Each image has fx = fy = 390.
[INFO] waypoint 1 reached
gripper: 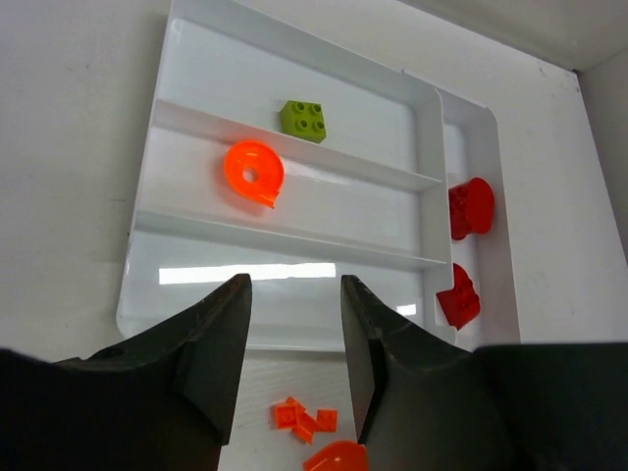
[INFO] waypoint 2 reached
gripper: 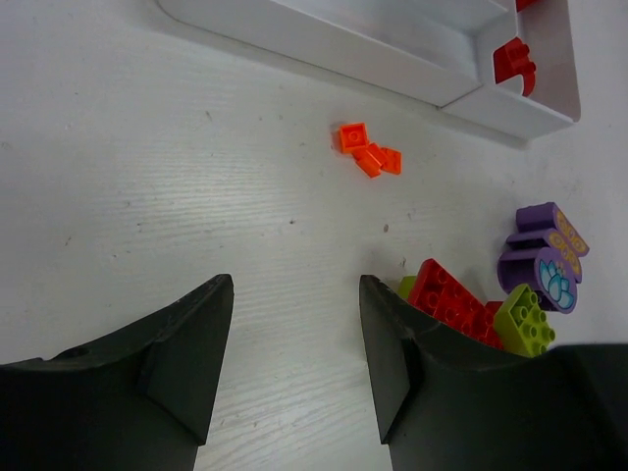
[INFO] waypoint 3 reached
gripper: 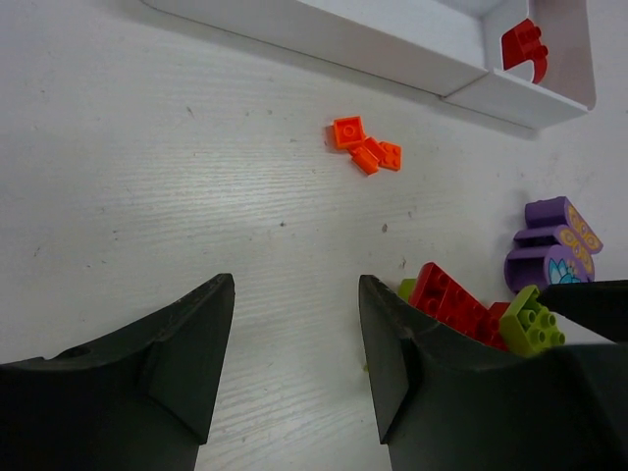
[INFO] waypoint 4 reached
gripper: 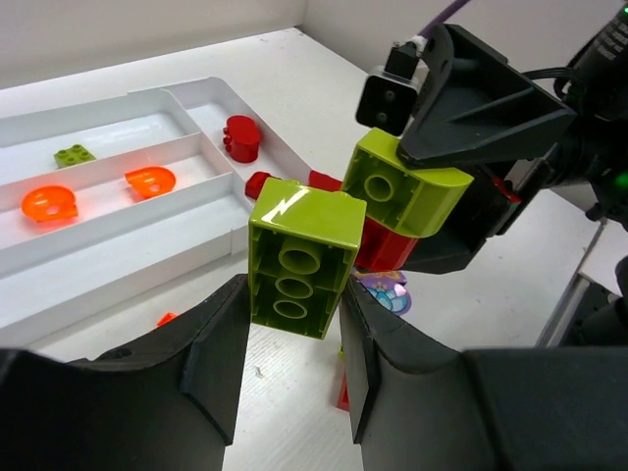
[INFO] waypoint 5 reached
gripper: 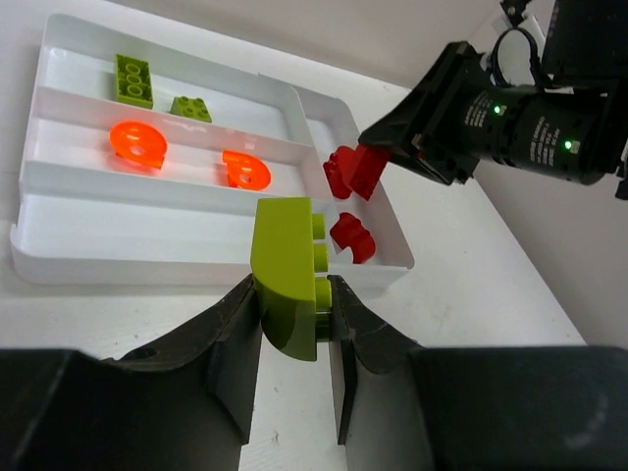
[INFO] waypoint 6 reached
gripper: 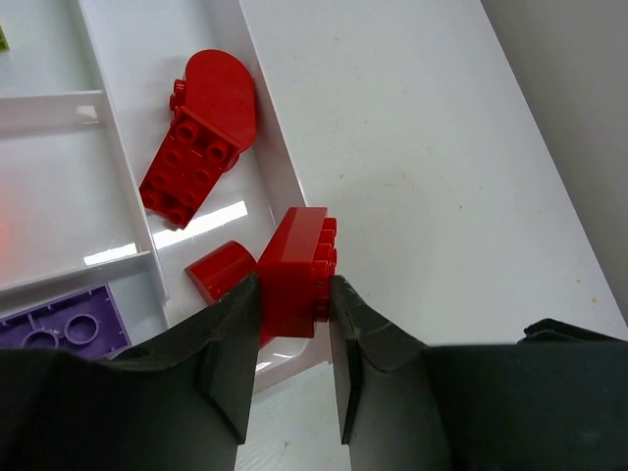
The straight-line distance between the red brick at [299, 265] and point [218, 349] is 54 millimetres.
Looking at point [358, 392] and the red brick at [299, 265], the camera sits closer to point [358, 392].
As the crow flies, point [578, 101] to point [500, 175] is 150 millimetres.
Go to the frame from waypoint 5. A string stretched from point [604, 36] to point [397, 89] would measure 581 millimetres.
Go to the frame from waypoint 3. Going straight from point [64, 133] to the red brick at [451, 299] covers 203 millimetres.
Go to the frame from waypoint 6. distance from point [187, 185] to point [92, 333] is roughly 82 millimetres
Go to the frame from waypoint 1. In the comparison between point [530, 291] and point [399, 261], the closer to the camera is point [399, 261].
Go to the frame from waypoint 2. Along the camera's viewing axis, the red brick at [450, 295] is 224 millimetres out.
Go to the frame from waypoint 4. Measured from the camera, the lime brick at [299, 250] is 127 millimetres away.
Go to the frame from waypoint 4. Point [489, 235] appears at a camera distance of 218 millimetres.
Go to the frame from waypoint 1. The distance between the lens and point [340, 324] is 317 millimetres.
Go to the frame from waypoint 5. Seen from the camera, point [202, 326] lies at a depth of 92 millimetres.
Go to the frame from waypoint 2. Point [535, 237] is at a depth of 303 millimetres.
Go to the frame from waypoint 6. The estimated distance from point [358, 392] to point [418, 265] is 233 millimetres.
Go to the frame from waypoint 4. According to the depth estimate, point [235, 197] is 458 millimetres from the camera.
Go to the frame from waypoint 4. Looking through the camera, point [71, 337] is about 324 millimetres away.
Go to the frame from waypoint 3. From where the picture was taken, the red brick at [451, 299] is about 210 millimetres away.
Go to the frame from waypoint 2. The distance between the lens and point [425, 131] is 289 millimetres.
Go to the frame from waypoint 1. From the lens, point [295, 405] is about 280 millimetres away.
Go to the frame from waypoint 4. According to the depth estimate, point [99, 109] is 476 millimetres from the camera.
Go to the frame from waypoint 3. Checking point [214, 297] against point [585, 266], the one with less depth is point [214, 297].
